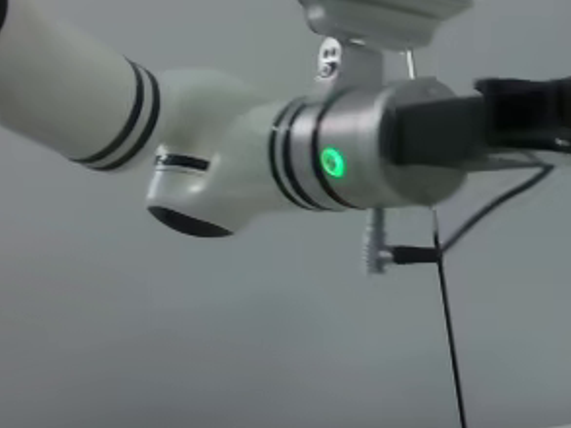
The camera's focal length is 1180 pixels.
Looking through the camera, the surface at (451, 382) is about 85 cm away.
The surface at (480, 32) lies at a distance from the surface at (215, 318) of about 28 cm.
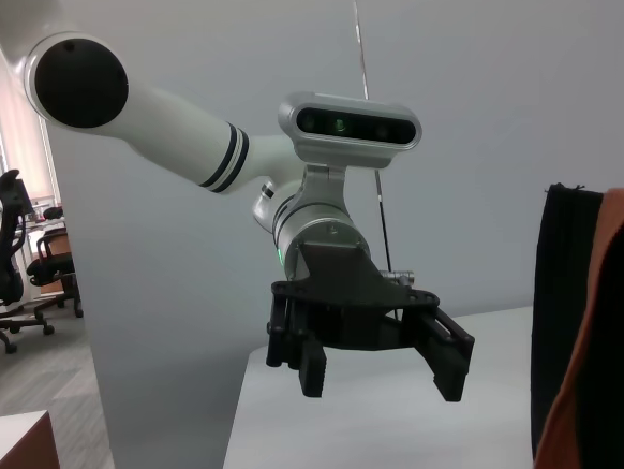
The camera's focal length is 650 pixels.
Looking through the camera, the surface at (199, 96) is about 80 cm away.
The surface at (2, 365) lies at a distance from the surface at (35, 214) of about 183 cm.
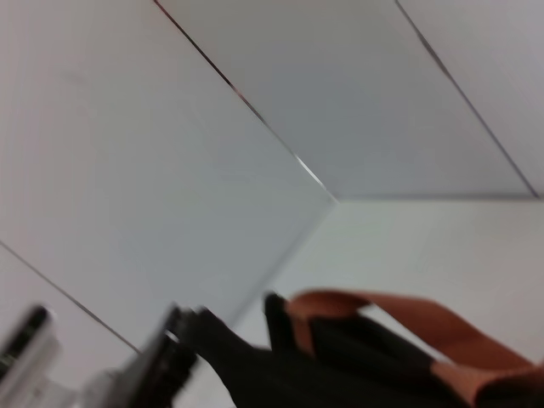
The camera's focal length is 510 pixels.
Looking through the camera, the surface at (394, 274) is about 66 cm away.
The surface at (407, 94) lies at a distance from the surface at (433, 34) of about 10 cm.
